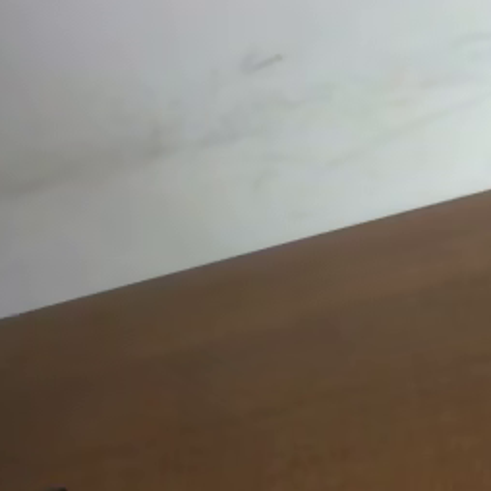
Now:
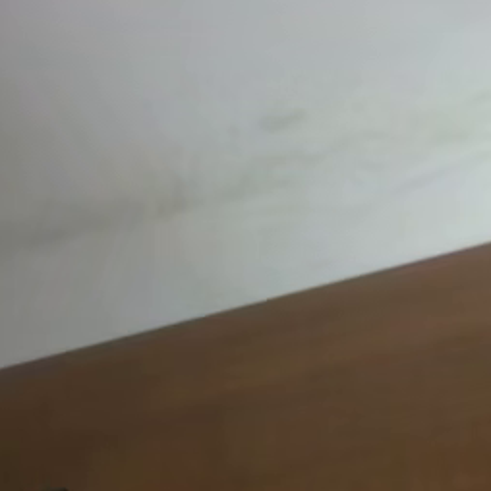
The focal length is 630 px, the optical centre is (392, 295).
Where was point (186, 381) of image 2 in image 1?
[166, 332]
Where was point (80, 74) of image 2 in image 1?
[50, 12]
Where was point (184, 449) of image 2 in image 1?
[162, 396]
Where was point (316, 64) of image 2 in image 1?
[297, 2]
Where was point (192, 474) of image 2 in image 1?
[169, 419]
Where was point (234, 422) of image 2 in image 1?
[214, 369]
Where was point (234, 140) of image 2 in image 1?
[214, 83]
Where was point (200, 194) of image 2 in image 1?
[179, 141]
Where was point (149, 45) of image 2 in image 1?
out of view
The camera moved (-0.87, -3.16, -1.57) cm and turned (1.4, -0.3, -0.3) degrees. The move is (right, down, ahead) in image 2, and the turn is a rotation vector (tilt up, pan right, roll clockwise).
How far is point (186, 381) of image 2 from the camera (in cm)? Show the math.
In image 1: (166, 332)
Lens distortion: small
With the camera's turn undone = (166, 332) rotated by (-1.4, 0.3, 0.3) degrees = (169, 346)
Shift in y = 346 - 381 = -35 px
Pixels from centre = 346 - 295 = 51 px
Depth = (focal length × move down - pixels from centre × move ahead) / shift = (630 × (-3.16) - 51 × (-1.57)) / (-35) = (-1990.8 - (-80.07)) / (-35) = -1910.73 / (-35) = 54.6 cm
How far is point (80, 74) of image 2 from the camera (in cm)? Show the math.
In image 1: (50, 12)
Lens distortion: small
With the camera's turn undone = (50, 12) rotated by (-1.4, 0.3, 0.3) degrees = (59, 29)
Shift in y = 29 - 74 = -45 px
Pixels from centre = 29 - 295 = -266 px
Depth = (focal length × move down - pixels from centre × move ahead) / shift = (630 × (-3.16) - (-266) × (-1.57)) / (-45) = (-1990.8 - 417.62) / (-45) = -2408.42 / (-45) = 53.5 cm
